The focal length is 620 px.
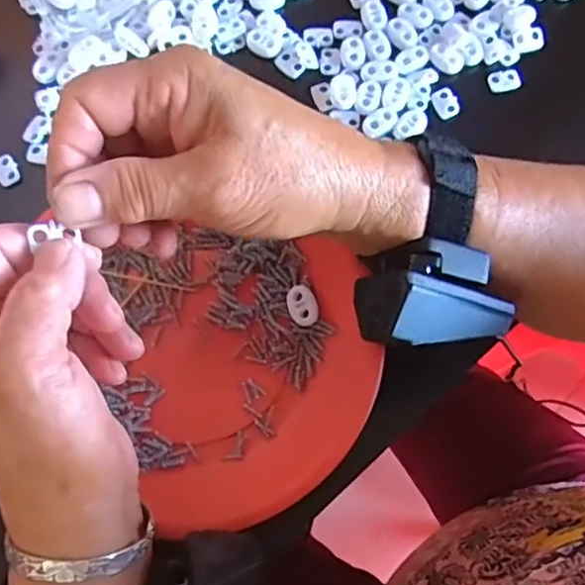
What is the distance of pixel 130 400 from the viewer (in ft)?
1.06

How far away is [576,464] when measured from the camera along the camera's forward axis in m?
0.57

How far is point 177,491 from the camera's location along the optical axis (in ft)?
0.99

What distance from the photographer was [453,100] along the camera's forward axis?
0.39m

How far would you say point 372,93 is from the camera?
0.39 meters

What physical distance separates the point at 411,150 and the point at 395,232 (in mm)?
34

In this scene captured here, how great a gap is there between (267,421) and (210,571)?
101 millimetres

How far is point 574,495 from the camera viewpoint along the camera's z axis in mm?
348

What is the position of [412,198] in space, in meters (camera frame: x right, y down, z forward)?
(0.049, -0.038, 0.257)

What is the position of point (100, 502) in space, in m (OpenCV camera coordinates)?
(-0.068, 0.074, 0.215)

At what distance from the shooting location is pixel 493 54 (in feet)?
1.31

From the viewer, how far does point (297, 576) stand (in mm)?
452

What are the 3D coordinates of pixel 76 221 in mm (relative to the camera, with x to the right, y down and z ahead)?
(-78, -25, 227)

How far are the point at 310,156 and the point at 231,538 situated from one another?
152 mm

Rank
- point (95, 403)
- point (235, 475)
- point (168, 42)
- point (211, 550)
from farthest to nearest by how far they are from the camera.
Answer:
1. point (168, 42)
2. point (235, 475)
3. point (211, 550)
4. point (95, 403)

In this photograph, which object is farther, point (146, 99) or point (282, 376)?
point (282, 376)

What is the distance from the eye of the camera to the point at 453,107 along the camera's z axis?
15.15 inches

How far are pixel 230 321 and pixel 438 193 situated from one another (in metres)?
0.13

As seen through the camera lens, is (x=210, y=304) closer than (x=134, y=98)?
No

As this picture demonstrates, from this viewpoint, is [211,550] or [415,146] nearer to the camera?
[211,550]

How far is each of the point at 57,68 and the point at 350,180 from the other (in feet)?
0.78

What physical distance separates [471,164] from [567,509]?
0.663ft

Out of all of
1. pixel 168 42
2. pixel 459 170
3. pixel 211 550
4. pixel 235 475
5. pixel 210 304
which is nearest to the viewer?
pixel 211 550
